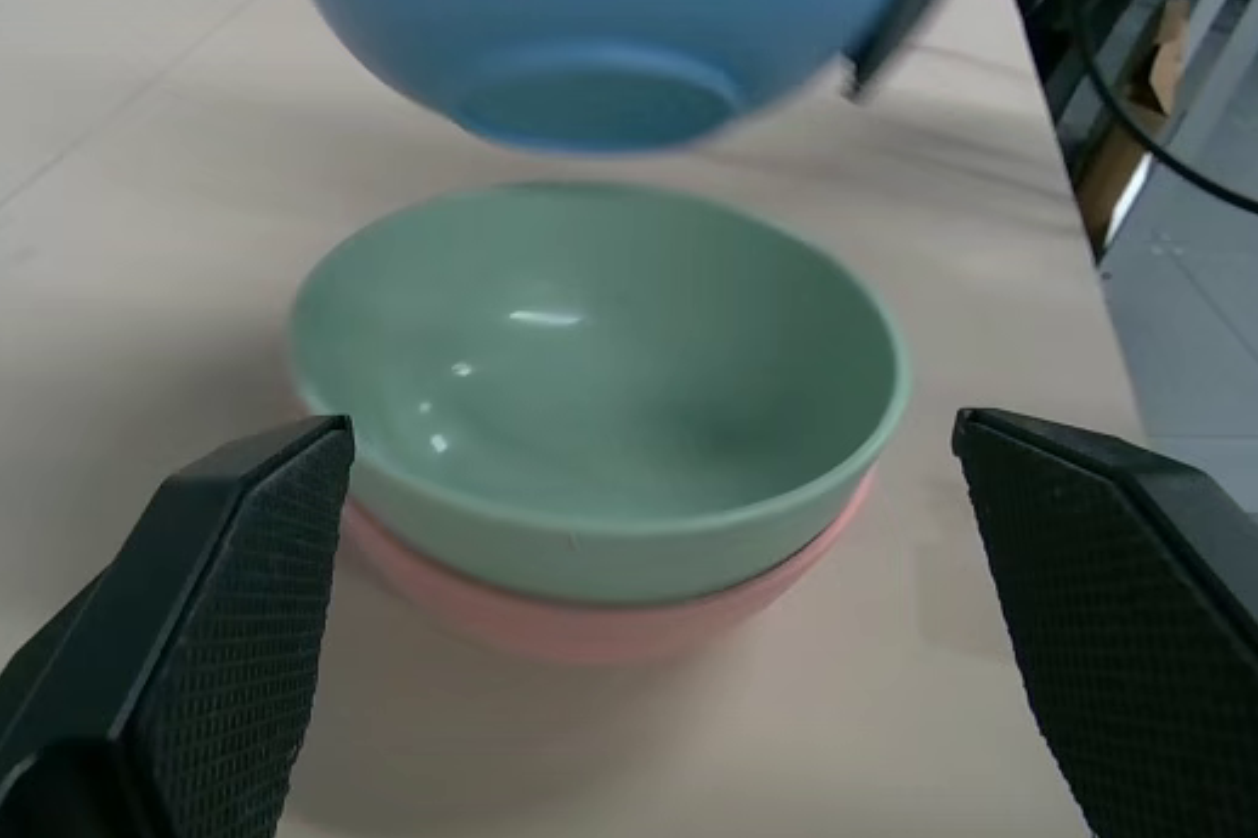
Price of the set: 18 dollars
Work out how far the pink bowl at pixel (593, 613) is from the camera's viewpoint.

It's about 180 mm away.

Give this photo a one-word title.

Bowls

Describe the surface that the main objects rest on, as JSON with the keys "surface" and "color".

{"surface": "tabletop", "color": "beige"}

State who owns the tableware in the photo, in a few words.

Can't tell from the photo.

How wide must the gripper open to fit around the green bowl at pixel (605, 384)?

It measures about 129 mm.

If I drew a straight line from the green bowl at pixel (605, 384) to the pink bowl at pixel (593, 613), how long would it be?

Close to 98 mm.

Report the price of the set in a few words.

18 dollars

